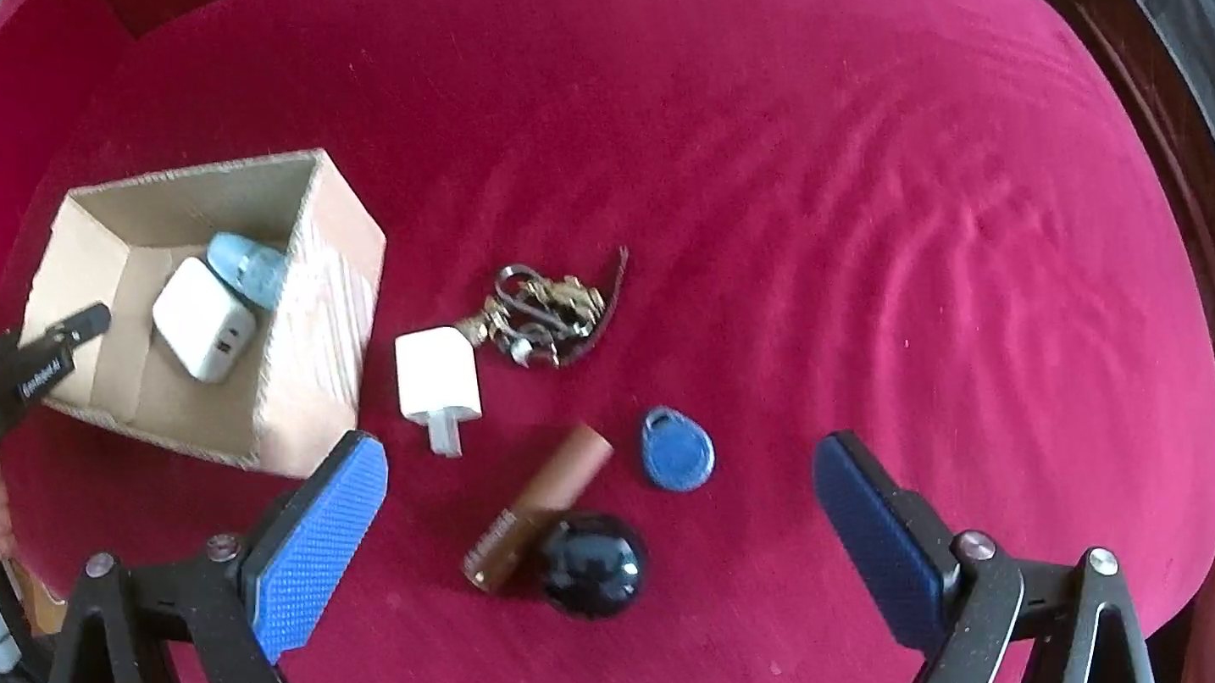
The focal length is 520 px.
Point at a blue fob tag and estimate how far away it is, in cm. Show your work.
Position in the image: (677, 447)
Endpoints: (640, 449), (713, 449)
Size in pixels = 713 - 640 = 73 px
Actual size ≈ 2.6 cm
Distance from the camera = focal length × actual size / size in pixels = 520 × 2.6 / 73 = 18.5 cm
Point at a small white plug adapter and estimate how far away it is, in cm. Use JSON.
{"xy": [437, 385], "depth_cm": 18.0}
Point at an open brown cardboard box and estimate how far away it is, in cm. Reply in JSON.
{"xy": [325, 341], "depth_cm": 17.2}
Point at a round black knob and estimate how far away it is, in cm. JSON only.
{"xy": [592, 563], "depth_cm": 14.3}
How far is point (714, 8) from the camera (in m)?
0.272
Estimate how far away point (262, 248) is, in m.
0.197
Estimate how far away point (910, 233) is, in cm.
20.0
